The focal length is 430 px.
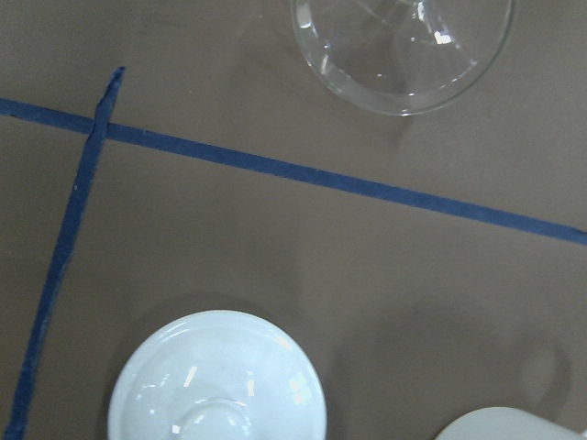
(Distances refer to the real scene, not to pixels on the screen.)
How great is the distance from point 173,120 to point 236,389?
0.152m

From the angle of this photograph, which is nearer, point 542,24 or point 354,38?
point 354,38

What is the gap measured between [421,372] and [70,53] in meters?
0.272

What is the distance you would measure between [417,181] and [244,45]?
0.130 metres

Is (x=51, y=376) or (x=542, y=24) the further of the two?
(x=542, y=24)

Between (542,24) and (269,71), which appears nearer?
(269,71)

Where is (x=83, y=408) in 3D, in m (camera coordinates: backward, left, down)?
(-0.224, 0.111, 0.099)

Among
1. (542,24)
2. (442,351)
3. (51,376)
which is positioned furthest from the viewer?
(542,24)

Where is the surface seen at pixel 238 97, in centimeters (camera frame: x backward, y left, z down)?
(-24.6, 3.2, -7.2)

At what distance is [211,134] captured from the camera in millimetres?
241

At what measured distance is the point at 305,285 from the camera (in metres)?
0.240

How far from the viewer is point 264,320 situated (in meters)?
0.235

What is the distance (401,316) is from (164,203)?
0.492 ft

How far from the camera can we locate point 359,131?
0.252 m

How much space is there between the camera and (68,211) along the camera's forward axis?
23.2 cm

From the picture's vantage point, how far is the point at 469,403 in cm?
25.1

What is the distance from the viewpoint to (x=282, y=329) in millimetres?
237

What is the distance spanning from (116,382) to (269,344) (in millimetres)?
84

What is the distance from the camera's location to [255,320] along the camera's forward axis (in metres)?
0.232

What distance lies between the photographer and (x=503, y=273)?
0.849 ft

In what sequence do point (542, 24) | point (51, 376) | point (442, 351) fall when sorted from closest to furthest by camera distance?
point (51, 376) → point (442, 351) → point (542, 24)

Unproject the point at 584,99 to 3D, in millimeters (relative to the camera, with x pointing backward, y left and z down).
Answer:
(-273, -188, -79)

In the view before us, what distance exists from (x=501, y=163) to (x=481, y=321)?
0.097 metres
